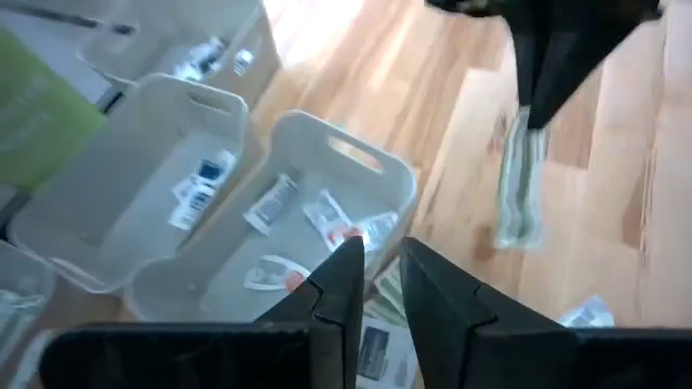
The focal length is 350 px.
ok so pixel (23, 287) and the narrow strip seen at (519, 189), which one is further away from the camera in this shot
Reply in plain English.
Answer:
In terms of distance to the camera, between pixel (23, 287) and the narrow strip seen at (519, 189) the larger belongs to pixel (23, 287).
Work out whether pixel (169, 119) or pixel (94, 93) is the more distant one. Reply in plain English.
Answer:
Of pixel (169, 119) and pixel (94, 93), the one sitting further away is pixel (94, 93).
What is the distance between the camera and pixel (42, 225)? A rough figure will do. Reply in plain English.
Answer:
The depth at pixel (42, 225) is 12 in.
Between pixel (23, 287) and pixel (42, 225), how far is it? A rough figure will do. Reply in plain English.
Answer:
The distance from pixel (42, 225) to pixel (23, 287) is 4 in.
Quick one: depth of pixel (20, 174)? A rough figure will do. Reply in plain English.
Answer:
The picture puts pixel (20, 174) at a depth of 12 in.
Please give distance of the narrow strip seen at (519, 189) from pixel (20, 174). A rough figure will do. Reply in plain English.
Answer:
A straight line from the narrow strip seen at (519, 189) to pixel (20, 174) would be 16 in long.
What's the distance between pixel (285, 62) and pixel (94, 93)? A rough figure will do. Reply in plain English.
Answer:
A straight line from pixel (285, 62) to pixel (94, 93) would be 10 in long.
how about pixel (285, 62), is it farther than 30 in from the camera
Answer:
No.
